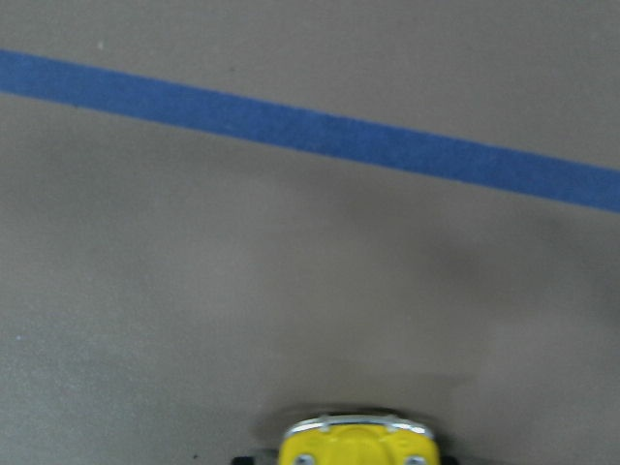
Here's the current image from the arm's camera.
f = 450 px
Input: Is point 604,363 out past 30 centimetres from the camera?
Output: Nope.
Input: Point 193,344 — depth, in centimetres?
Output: 14.1 centimetres.
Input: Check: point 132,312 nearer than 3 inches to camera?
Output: Nope.
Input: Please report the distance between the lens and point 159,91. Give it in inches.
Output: 4.4 inches.
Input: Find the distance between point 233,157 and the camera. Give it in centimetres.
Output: 11.6 centimetres.
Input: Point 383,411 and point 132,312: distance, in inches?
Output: 3.4 inches.
